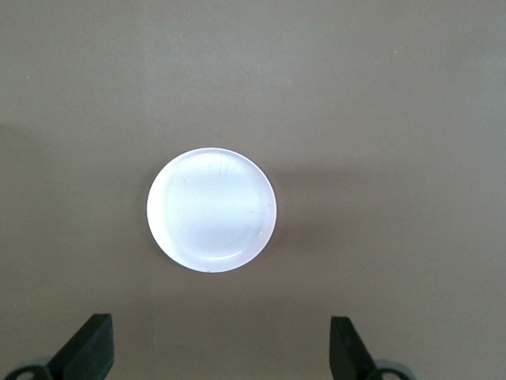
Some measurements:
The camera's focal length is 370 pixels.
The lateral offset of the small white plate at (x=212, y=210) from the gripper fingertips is 4.0 cm left.
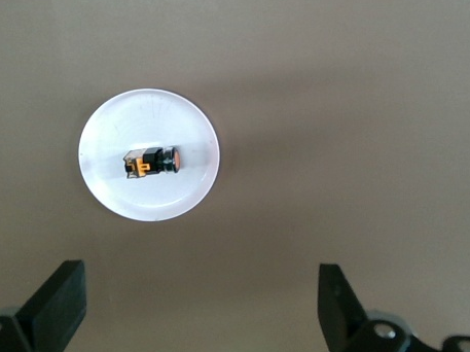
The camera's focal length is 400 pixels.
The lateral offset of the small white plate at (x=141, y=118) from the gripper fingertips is 10.6 cm left.
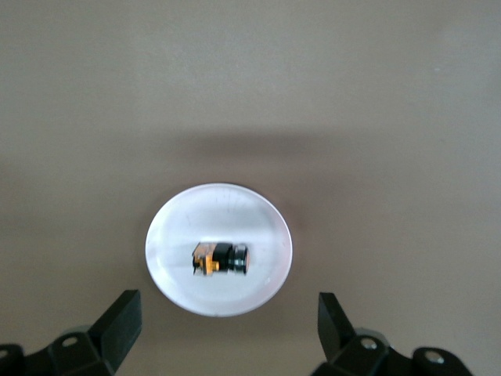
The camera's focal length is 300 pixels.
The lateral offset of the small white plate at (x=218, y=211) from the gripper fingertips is 3.1 cm left.
